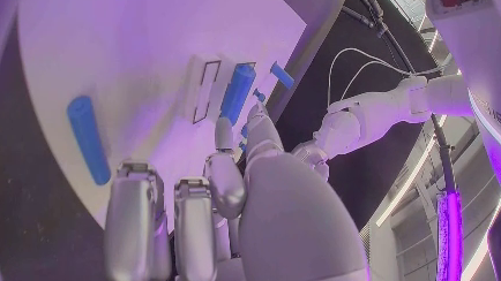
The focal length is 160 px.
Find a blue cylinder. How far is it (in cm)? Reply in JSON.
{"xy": [244, 75], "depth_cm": 14.2}
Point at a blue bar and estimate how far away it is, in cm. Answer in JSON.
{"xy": [275, 69], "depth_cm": 23.5}
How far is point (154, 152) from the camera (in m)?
0.131
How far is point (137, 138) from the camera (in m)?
0.104
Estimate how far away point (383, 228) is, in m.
1.953
